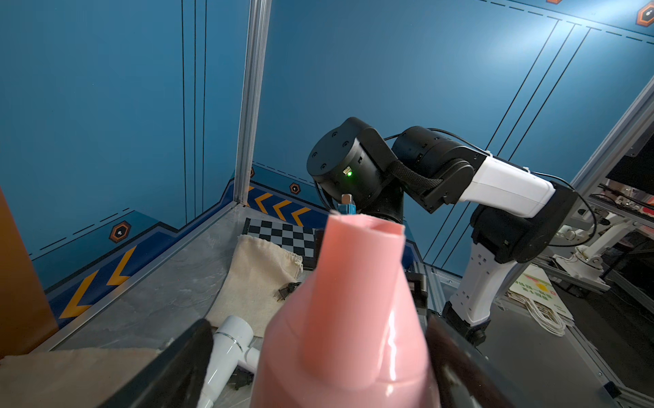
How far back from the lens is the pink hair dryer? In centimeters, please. 5.7 cm
